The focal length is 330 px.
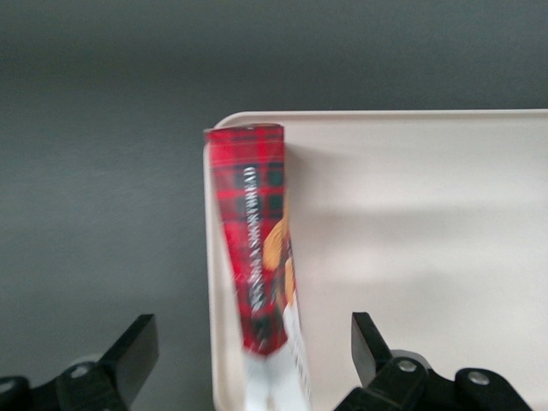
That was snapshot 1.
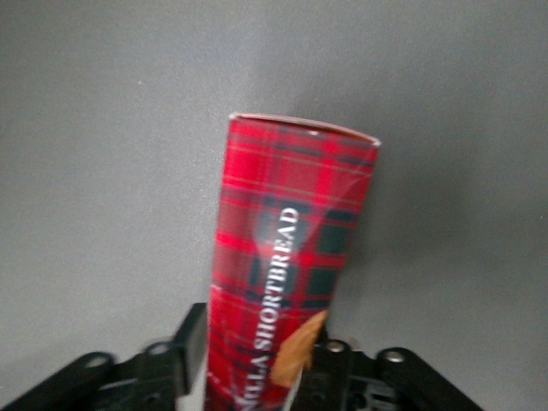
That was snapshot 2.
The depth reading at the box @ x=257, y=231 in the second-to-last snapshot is 0.191 m.
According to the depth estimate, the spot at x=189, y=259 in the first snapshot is 0.274 m from the camera.
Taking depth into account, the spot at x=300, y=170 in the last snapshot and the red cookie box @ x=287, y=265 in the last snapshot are 0.031 m apart.
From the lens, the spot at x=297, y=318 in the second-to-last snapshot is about 0.251 m away.
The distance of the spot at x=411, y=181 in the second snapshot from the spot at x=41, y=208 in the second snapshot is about 0.225 m.
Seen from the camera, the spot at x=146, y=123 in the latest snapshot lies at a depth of 0.191 m.
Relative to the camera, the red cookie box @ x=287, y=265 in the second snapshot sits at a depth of 0.107 m.
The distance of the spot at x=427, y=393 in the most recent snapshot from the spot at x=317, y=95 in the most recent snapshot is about 0.146 m.
